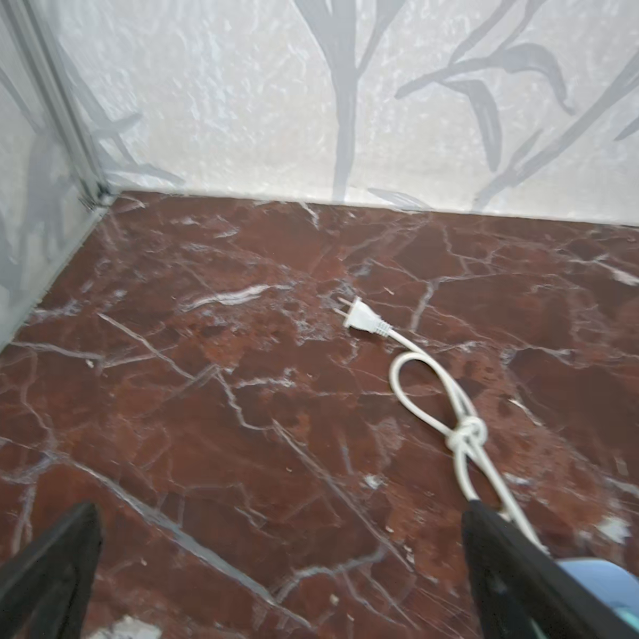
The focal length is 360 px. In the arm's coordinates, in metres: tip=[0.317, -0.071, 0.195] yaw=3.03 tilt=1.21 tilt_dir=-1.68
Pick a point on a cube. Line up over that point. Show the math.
Cube: at (604, 581)
Spot straight below the gripper: (282, 613)
Gap right in the picture ≈ 0.195 m
Gap up in the picture ≈ 0.009 m
Picture right, in the arm's axes = (cos(yaw), sin(yaw)) = (cos(3.03), sin(3.03)) = (-0.994, 0.111)
Picture up, in the arm's axes = (-sin(yaw), cos(yaw)) = (-0.111, -0.994)
Move = gap right · picture right + gap up · picture up = 0.195 · (-0.994, 0.111) + 0.009 · (-0.111, -0.994) = (-0.195, 0.013) m
New position = tip + move = (0.317, -0.071) + (-0.195, 0.013) = (0.122, -0.058) m
Length of the move = √((-0.195)² + 0.013²) = 0.195 m
Lined up already (within 0.02 m)? 0.195 ≥ 0.02, so no
